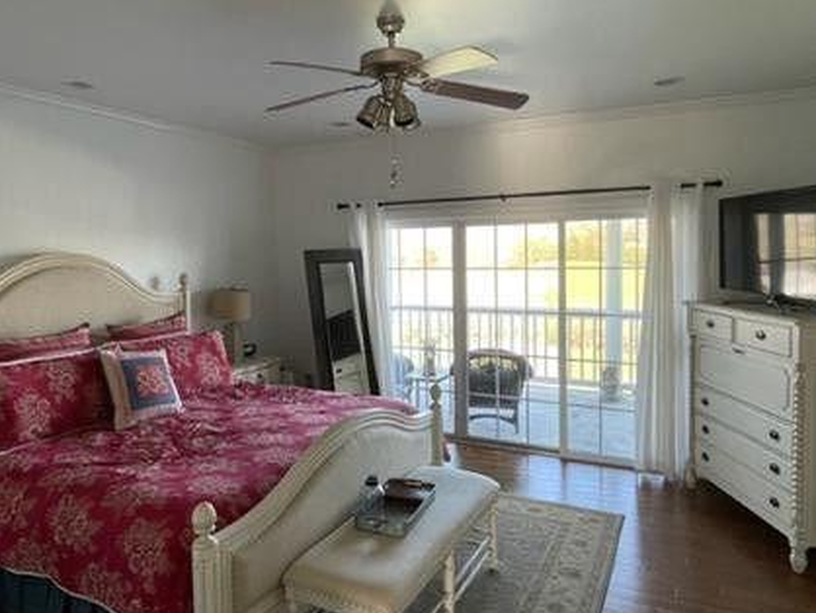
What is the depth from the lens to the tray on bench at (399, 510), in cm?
243.2
